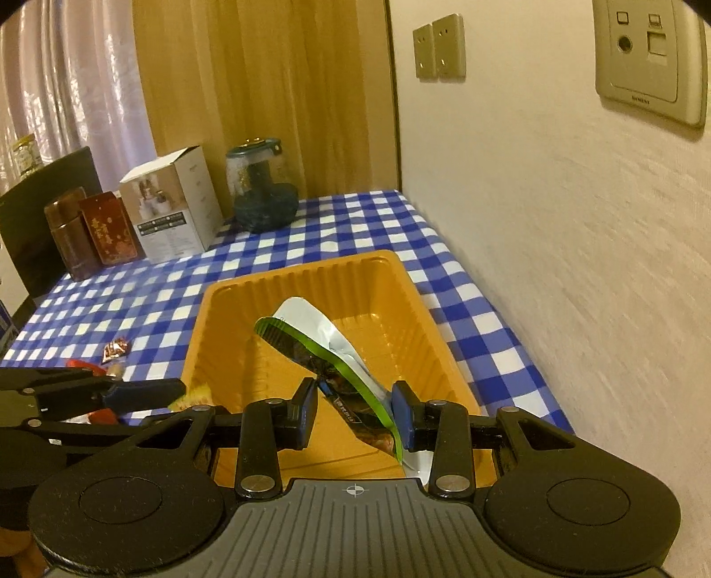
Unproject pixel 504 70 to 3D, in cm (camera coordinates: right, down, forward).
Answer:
(14.3, -22.5, 23.1)

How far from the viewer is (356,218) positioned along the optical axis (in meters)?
0.594

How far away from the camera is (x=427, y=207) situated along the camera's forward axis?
22.17 inches

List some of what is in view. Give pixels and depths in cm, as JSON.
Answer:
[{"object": "tray", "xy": [413, 311], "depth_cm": 28.3}, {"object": "cloth", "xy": [466, 311], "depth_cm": 36.5}, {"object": "green packet", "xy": [320, 347], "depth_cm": 12.5}]

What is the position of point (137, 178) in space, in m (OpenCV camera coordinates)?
(-0.381, -0.227, 0.461)

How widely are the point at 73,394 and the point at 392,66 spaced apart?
2.303 ft

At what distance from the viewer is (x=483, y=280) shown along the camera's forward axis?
397 mm

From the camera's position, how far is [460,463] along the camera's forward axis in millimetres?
64

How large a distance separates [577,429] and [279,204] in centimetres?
55.6

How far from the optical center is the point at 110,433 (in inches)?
3.95

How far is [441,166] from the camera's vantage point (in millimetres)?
458

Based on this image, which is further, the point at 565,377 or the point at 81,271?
the point at 81,271

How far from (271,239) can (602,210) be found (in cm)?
50.7

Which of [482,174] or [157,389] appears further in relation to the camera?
[482,174]

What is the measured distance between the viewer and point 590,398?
0.694 feet

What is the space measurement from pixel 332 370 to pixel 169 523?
0.092 metres

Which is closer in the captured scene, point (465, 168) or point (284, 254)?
point (465, 168)

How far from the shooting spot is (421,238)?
1.669 ft
